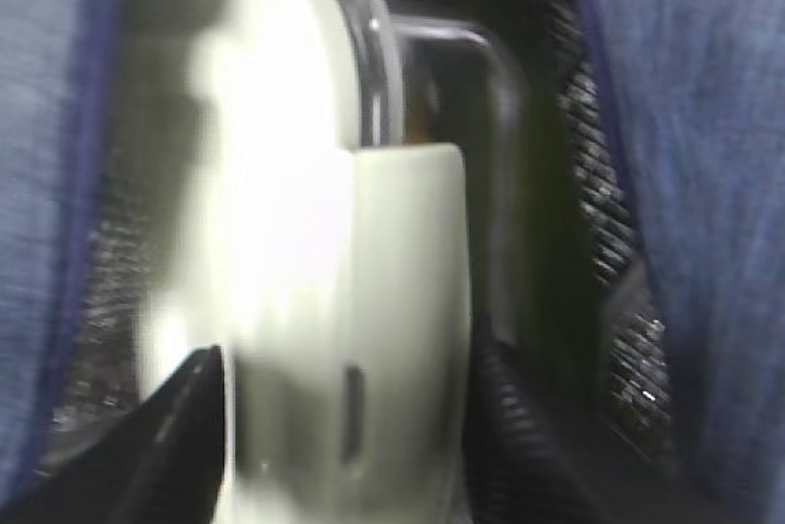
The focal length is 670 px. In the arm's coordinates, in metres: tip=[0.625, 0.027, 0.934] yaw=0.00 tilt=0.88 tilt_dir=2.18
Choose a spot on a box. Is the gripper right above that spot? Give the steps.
Box: pixel (307, 255)
Going straight down, the gripper lands at: (344, 382)
Gap right in the image ≈ 0.009 m (measured parallel to the ground, though from here the point appears left of the landing spot)
Gap up in the image ≈ 0.018 m
Image right, in the arm's axes = (cos(yaw), sin(yaw)) = (cos(0.00), sin(0.00)) = (1.000, 0.000)
Image up, in the arm's axes = (-sin(yaw), cos(yaw)) = (0.000, 1.000)
Move = gap right * image right + gap up * image up = 0.009 * (1.000, 0.000) + 0.018 * (0.000, 1.000) = (0.009, 0.018) m
Goal = tip + move = (0.625, 0.027) + (0.009, 0.018) = (0.634, 0.045) m
Length of the move = sqrt(0.009^2 + 0.018^2) = 0.02012 m
Lined up (within 0.02 m)? 0.02012 >= 0.02, so no
